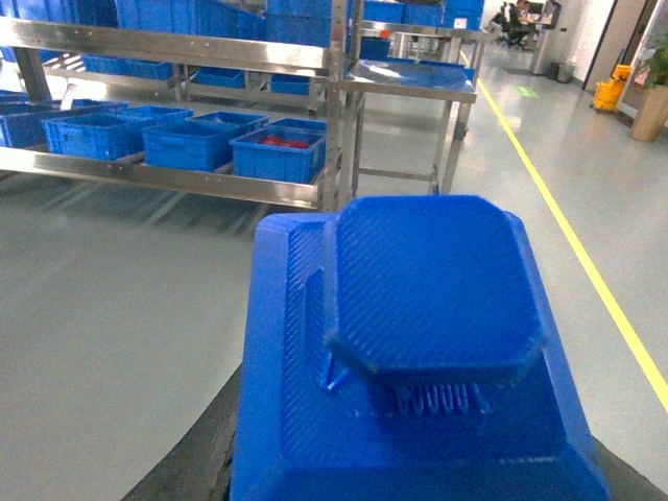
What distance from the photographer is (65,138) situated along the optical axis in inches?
74.02

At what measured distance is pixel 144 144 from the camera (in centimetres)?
189.5

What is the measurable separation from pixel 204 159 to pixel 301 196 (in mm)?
473

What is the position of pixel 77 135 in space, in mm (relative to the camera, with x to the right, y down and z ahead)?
(-1188, -560, 1862)

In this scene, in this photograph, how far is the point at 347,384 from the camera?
62 millimetres

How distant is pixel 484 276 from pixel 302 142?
7.172 ft

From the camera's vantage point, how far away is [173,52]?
5.262ft

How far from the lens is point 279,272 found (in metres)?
0.067

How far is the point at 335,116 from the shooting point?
5.772ft

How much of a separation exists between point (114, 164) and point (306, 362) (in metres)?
2.149

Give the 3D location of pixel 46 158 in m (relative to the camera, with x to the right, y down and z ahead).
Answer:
(-1.367, -0.472, 1.918)

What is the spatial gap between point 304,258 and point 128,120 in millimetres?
2496

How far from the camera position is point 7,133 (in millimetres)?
1881

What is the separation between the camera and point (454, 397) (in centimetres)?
6.3

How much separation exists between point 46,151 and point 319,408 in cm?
239.1

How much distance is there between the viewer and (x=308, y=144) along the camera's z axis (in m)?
2.186

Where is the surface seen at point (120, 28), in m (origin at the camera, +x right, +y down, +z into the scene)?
(-0.875, -0.907, 1.633)
